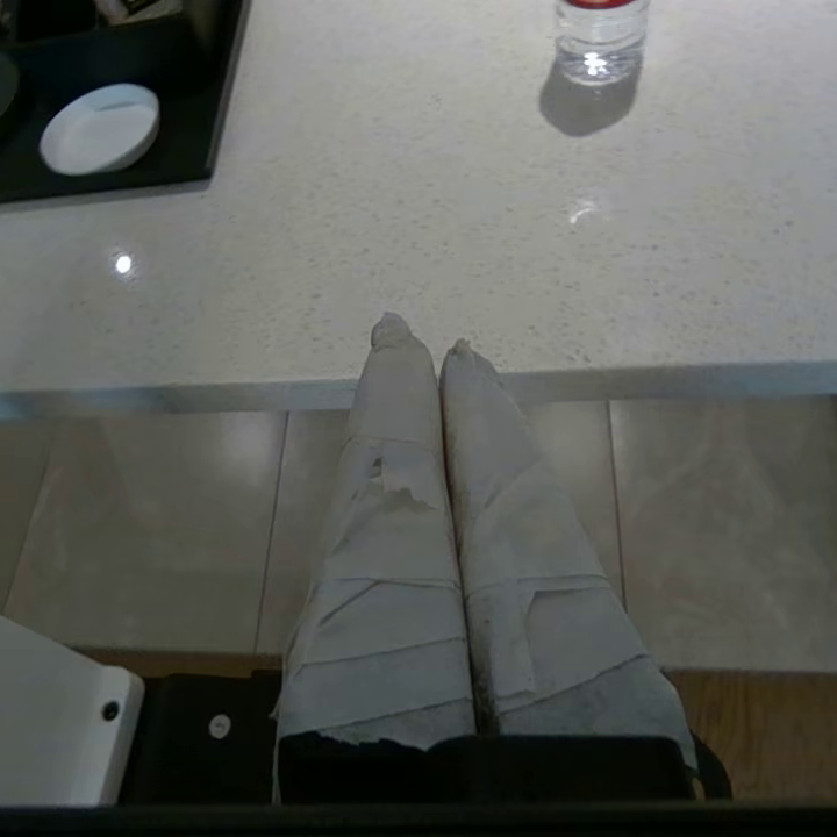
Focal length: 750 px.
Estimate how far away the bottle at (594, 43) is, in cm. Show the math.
True size ≈ 6.0 cm
Endpoints: (556, 43), (643, 43)
Size in pixels = 643 - 556 = 87 px
Depth = focal length · true size / size in pixels = 750 · 6.0 / 87 = 51.7 cm
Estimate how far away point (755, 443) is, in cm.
125.6
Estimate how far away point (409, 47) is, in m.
0.605
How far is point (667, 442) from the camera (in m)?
1.286
